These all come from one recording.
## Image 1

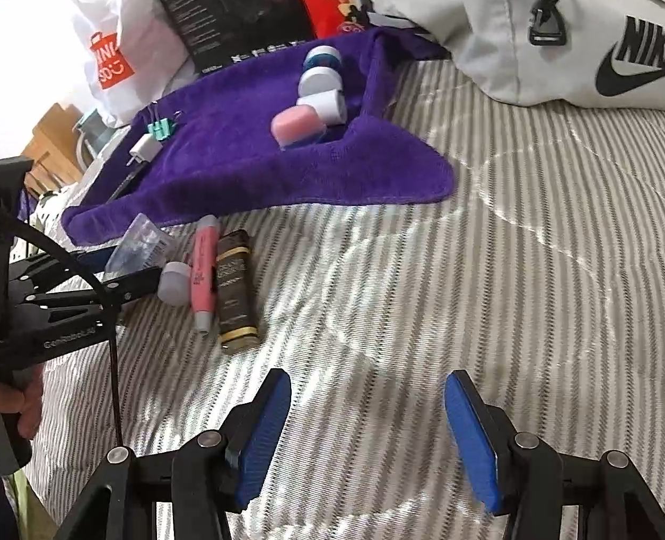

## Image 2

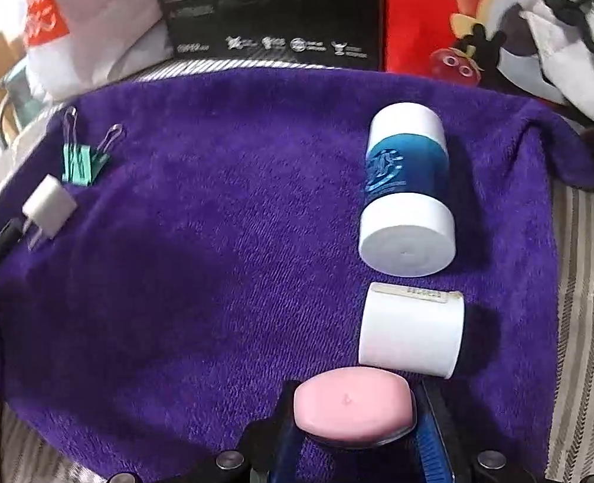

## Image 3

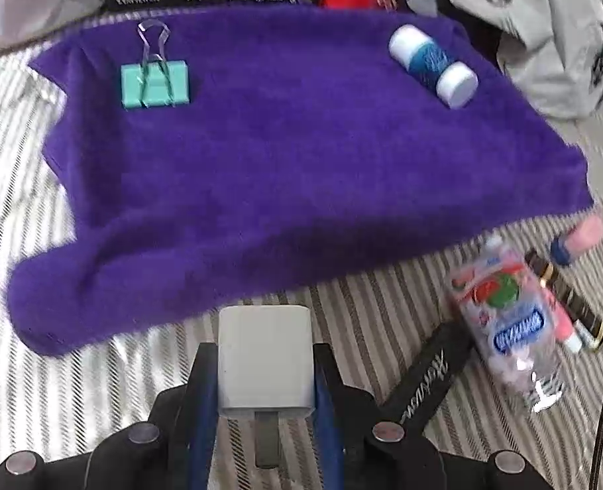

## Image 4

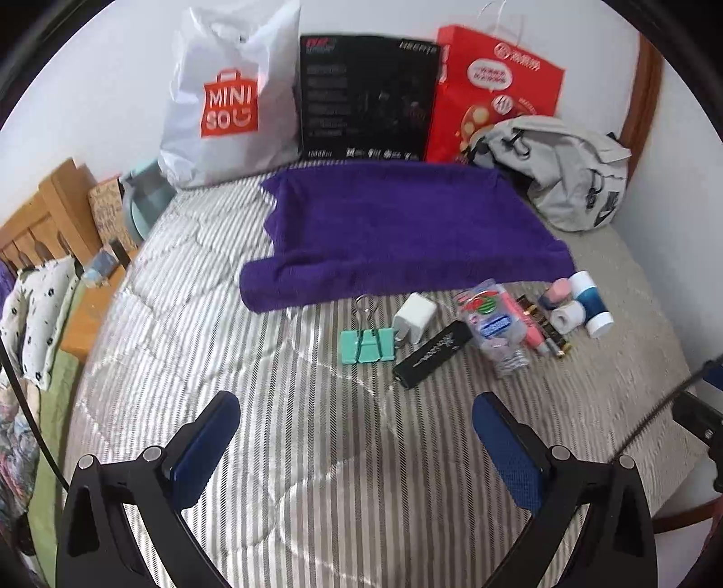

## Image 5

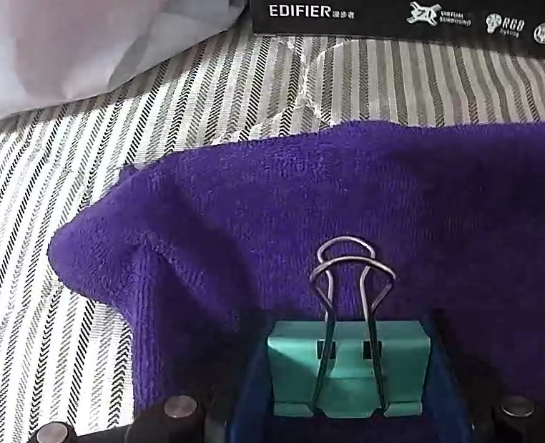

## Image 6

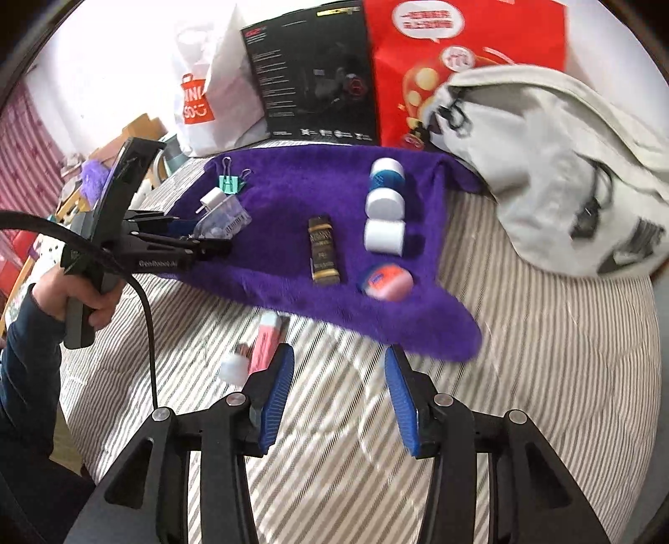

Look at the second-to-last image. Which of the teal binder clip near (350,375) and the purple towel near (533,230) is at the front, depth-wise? The teal binder clip.
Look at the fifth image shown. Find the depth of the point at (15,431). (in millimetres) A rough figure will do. 126 millimetres.
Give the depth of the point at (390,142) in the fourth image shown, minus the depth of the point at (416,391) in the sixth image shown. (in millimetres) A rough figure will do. 318 millimetres.
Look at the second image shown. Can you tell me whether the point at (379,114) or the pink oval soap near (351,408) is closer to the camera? The pink oval soap near (351,408).
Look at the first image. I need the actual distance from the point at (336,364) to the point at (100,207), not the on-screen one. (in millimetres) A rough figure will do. 273 millimetres.
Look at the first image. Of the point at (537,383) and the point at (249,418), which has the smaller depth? The point at (249,418).
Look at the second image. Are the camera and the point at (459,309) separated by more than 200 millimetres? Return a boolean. False
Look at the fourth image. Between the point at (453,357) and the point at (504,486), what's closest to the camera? The point at (504,486).
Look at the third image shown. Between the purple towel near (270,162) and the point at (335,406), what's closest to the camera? The point at (335,406).
